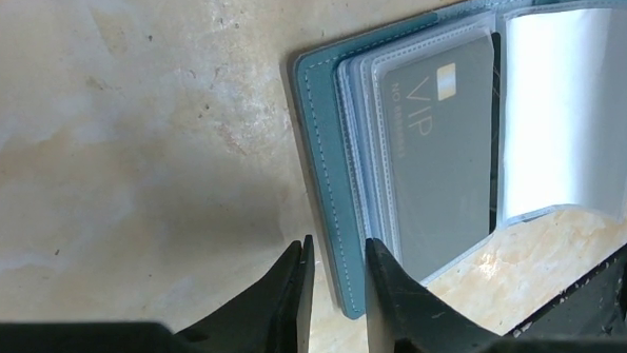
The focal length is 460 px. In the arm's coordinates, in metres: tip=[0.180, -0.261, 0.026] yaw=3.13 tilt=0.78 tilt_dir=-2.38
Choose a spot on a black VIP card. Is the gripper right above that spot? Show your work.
Black VIP card: pixel (436, 87)
Spot straight below the gripper: (323, 240)
Offset right in the image ≈ 0.037 m
Offset up in the image ≈ 0.049 m
Image right, in the arm's axes = (cos(yaw), sin(yaw)) = (cos(3.13), sin(3.13)) = (-1.000, 0.012)
Image up, in the arm's axes = (-sin(yaw), cos(yaw)) = (-0.012, -1.000)
Move = offset right · image right + offset up · image up = 0.037 · (-1.000, 0.012) + 0.049 · (-0.012, -1.000) = (-0.038, -0.049) m
Goal = tip + move = (0.180, -0.261) + (-0.038, -0.049) = (0.142, -0.310) m
Distance to move = √((-0.038)² + (-0.049)²) = 0.062 m
Lined up (within 0.02 m)? 0.062 ≥ 0.02, so no
